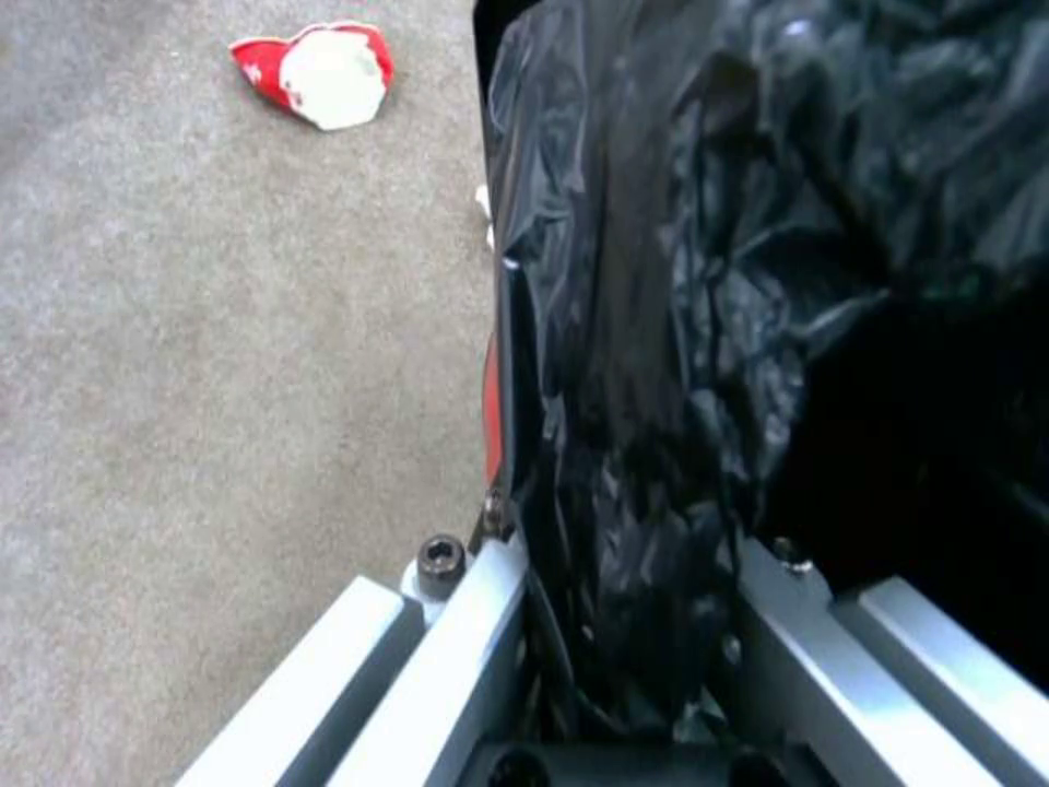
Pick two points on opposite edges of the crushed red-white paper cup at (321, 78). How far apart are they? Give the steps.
Actual span ≈ 14.3 cm
Edge pixels: (257, 92), (392, 63)
Span in the image = sqrt((392 - 257)^2 + (92 - 63)^2) = 138 px
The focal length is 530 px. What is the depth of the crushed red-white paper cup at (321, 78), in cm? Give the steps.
Depth = focal length * actual span / span in the image = 530 * 14.3 / 138 = 54.9 cm
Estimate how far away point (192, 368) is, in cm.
43.1
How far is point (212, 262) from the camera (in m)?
0.474
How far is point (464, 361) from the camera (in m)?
0.507
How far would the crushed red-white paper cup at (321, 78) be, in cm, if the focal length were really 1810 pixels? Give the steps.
Depth = focal length * actual span / span in the image = 1810 * 14.3 / 138 = 187.6 cm
